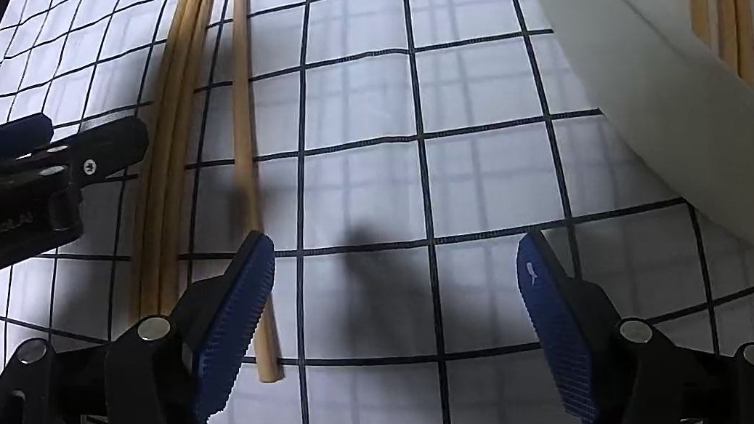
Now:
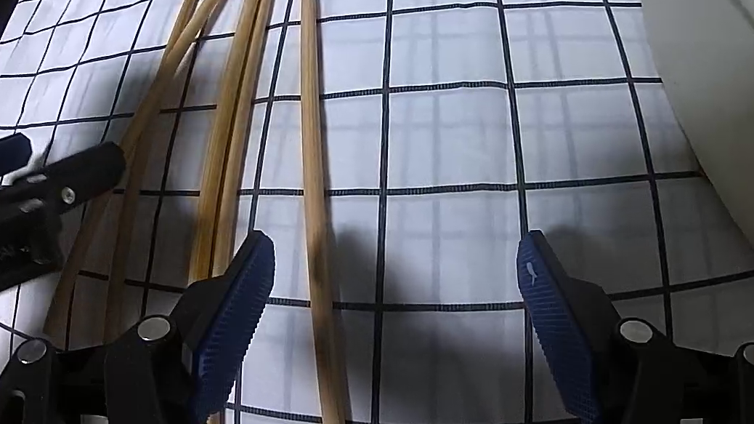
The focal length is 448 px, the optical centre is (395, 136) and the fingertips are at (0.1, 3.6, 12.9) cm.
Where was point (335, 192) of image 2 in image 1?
[261, 158]
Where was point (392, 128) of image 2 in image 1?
[309, 99]
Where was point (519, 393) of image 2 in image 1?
[430, 325]
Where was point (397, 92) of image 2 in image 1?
[313, 67]
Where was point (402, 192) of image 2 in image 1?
[317, 151]
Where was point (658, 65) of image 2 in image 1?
[548, 20]
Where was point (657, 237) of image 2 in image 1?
[555, 173]
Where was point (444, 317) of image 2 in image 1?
[358, 258]
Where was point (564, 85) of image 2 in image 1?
[460, 45]
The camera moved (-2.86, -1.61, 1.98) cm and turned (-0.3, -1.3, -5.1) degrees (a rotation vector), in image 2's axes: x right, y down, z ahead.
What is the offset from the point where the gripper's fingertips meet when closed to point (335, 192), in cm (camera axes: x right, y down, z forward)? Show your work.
In image 1: (261, 158)
Lens distortion: too large to triangulate
Estimated depth ≈ 15.2 cm
Right of the camera = (x − centre x) × depth ÷ focal length = (335 − 395) × 15.2 ÷ 448 = -2.0 cm
Down from the camera = (y − centre y) × depth ÷ focal length = (192 − 136) × 15.2 ÷ 448 = 1.9 cm
Offset = (right, down, depth) − fingertips = (-2.0, 1.9, 15.2) − (0.1, 3.6, 12.9) = (-2.1, -1.7, 2.3) cm
Would closing now pinch that exact spot? no
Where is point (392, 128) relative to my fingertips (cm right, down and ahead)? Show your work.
In image 1: (309, 99)
Lens distortion: small
Corrected for the turn = (309, 99) rotated by (0.3, 1.3, 5.1) degrees = (323, 90)
Parallax in x = 323 − 392 = -69 px
Pixels from centre = 323 − 395 = -72 px
Depth = (focal length × move right − pixels from centre × move ahead) ÷ parallax = (448 × (-2.86) − (-72) × 1.98) ÷ (-69) = (-1281.28 − (-142.56)) ÷ (-69) = -1138.72 ÷ (-69) = 16.5 cm
Right of the camera = (x − centre x) × depth ÷ focal length = (392 − 395) × 16.5 ÷ 448 = -0.1 cm
Down from the camera = (y − centre y) × depth ÷ focal length = (128 − 136) × 16.5 ÷ 448 = -0.3 cm
Offset = (right, down, depth) − fingertips = (-0.1, -0.3, 16.5) − (0.1, 3.6, 12.9) = (-0.2, -3.9, 3.6) cm
Would closing now pinch that exact spot? no
